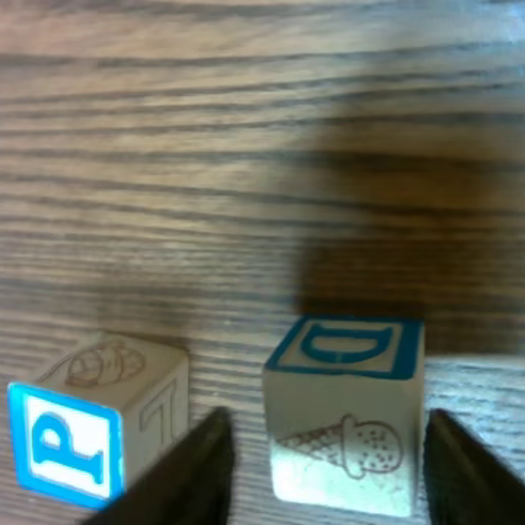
the pale whitish block at (346, 365) up/down offset (gripper frame): Up 15 mm.
measured depth of the pale whitish block at (346, 365): 91 mm.
left/right shift for the pale whitish block at (346, 365): Right 4 mm.
